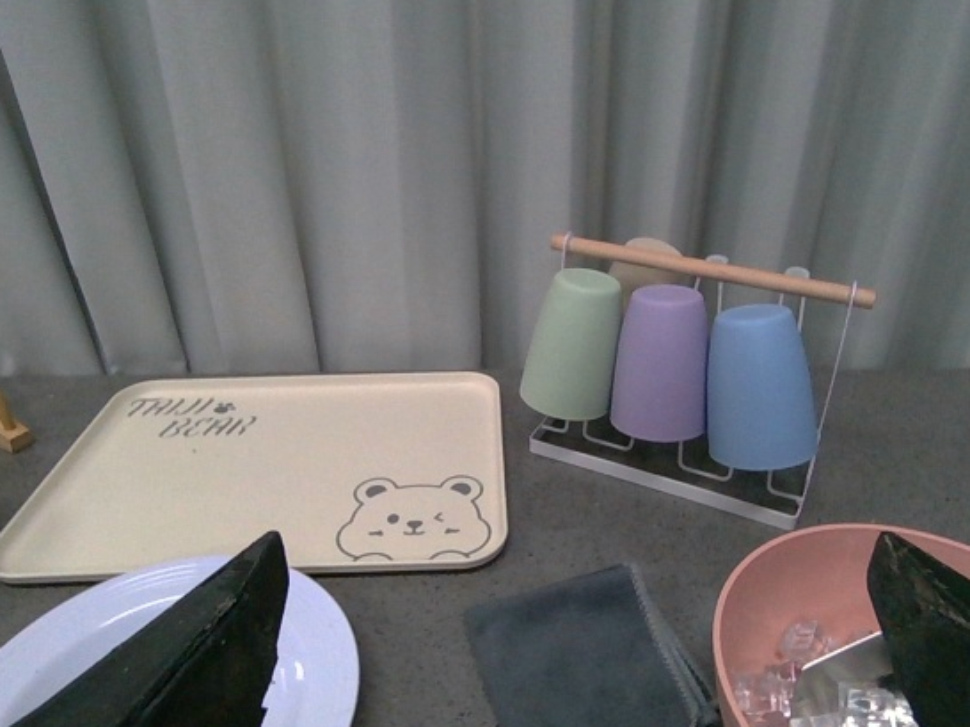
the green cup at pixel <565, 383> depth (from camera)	57.4cm.
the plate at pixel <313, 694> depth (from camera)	39.1cm.
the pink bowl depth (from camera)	40.4cm.
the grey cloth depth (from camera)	41.5cm.
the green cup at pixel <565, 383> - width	6.9cm.
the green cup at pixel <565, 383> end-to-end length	12.1cm.
